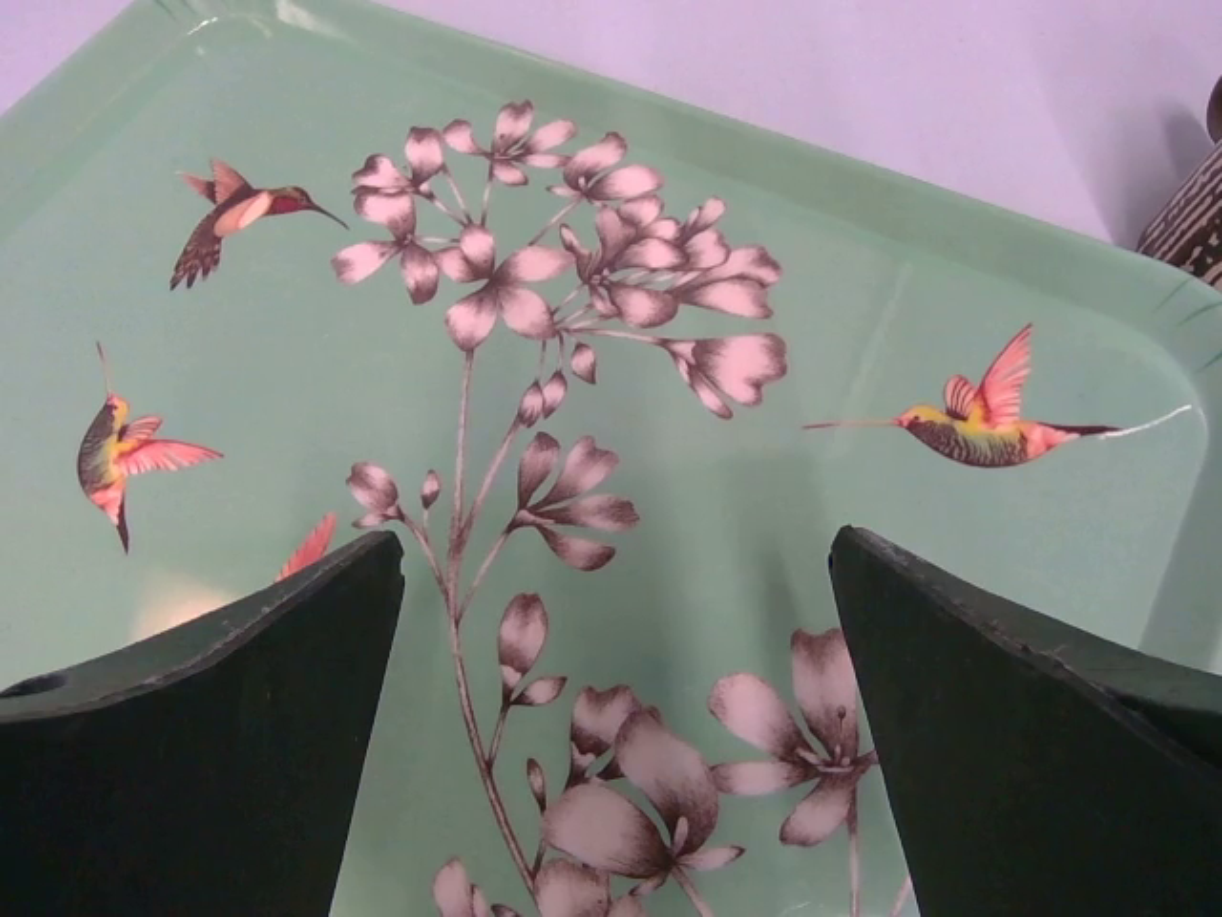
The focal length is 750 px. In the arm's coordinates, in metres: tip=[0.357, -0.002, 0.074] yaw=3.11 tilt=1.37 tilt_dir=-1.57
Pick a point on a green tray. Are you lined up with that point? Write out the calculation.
Green tray: pixel (646, 625)
Where the gripper would land if it went straight down: (642, 623)
Error right in the picture ≈ 0.001 m
Error up in the picture ≈ -0.001 m
Picture right, in the arm's axes = (cos(yaw), sin(yaw)) = (cos(3.11), sin(3.11)) = (-1.000, 0.032)
Picture up, in the arm's axes = (-sin(yaw), cos(yaw)) = (-0.032, -1.000)
Move = error right × picture right + error up × picture up = 0.001 × (-1.000, 0.032) + (-0.001) × (-0.032, -1.000) = (-0.001, 0.001) m
Target = tip + move = (0.357, -0.002) + (-0.001, 0.001) = (0.356, -0.001) m
Distance to move = √((-0.001)² + 0.001²) = 0.001 m
Lined up (within 0.02 m)? 0.001 < 0.02, so yes
